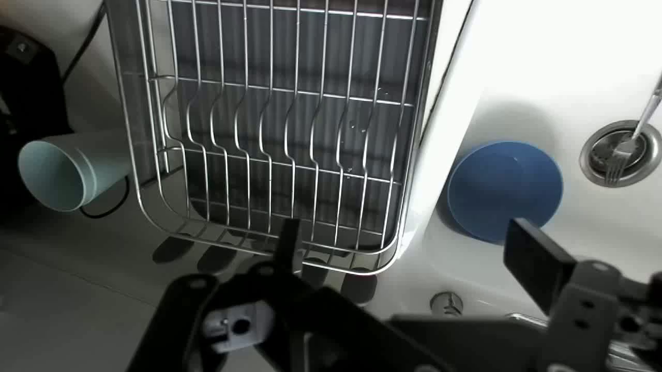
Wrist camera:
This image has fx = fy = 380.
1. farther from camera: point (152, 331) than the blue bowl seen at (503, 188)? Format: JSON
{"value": false}
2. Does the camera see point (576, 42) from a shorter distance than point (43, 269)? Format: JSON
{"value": true}
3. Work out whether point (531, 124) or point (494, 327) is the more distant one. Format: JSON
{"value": "point (531, 124)"}
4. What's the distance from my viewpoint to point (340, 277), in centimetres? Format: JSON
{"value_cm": 57.8}
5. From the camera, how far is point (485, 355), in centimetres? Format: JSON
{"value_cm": 8.4}
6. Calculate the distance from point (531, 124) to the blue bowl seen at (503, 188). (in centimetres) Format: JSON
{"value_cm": 11.3}
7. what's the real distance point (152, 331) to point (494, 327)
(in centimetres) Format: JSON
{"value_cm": 8.2}
